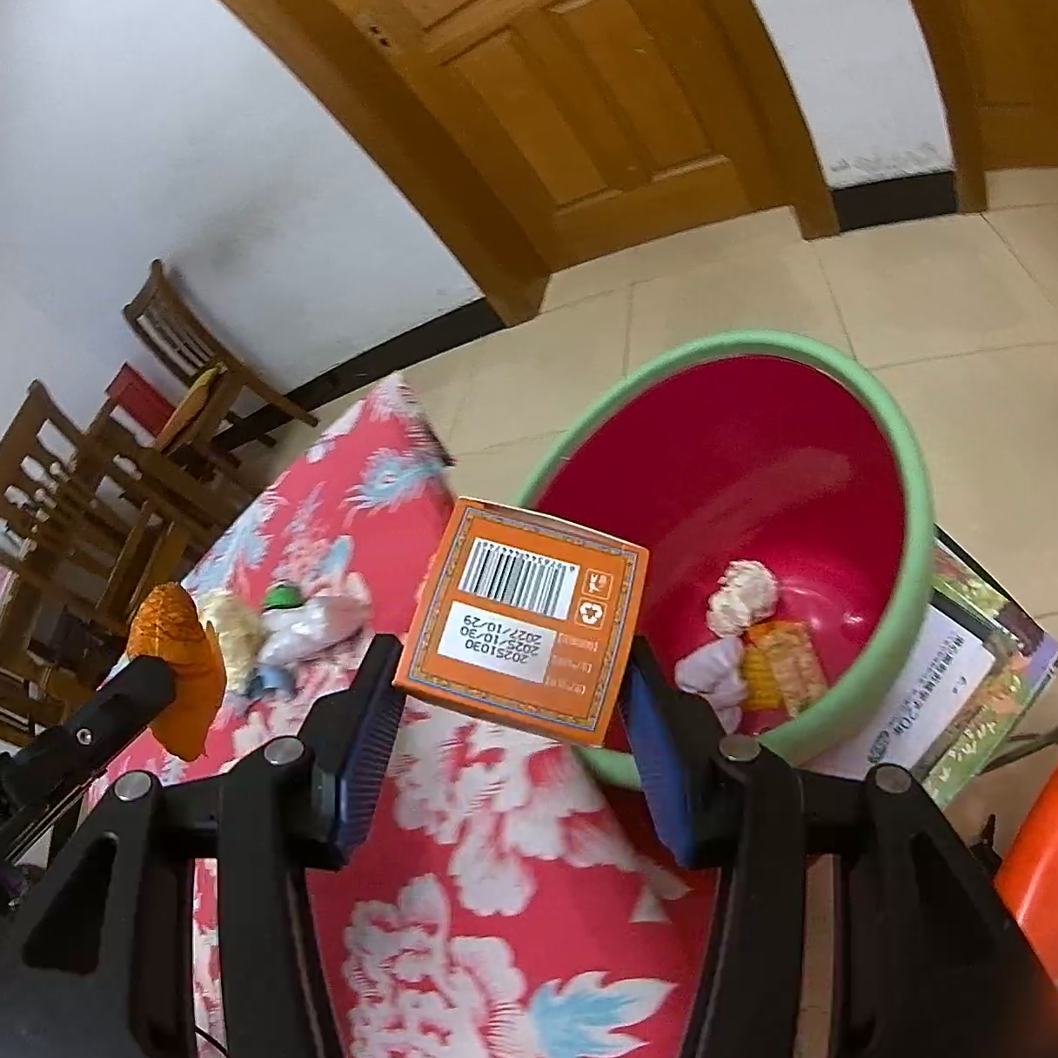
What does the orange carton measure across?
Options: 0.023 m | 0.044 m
0.044 m

